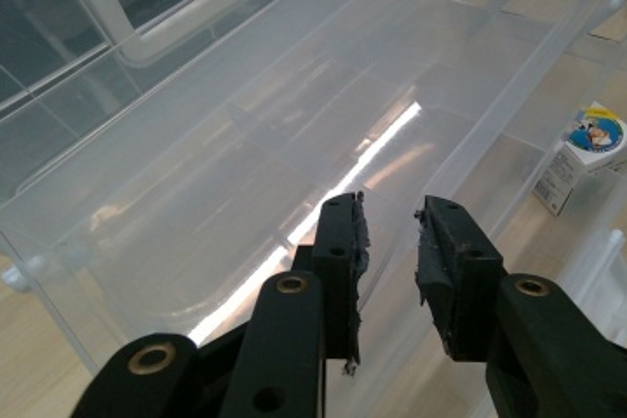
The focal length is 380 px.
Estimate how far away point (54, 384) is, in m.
0.281
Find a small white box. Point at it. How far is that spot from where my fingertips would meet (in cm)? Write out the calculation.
Where the fingertips would meet: at (391, 234), depth ≈ 11.4 cm
Small white box: at (601, 143), depth ≈ 24.7 cm
Ahead = object depth - fingertip depth = 24.7 - 11.4 = 13.3 cm
Right of the fingertips ≈ 15.0 cm
Down from the fingertips ≈ -5.1 cm
Total distance = √(ahead² + right² + down²) = √(13.3² + 15.0² + (-5.1)²) = 20.7 cm
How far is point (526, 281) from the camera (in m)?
0.073
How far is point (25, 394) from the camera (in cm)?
27.9
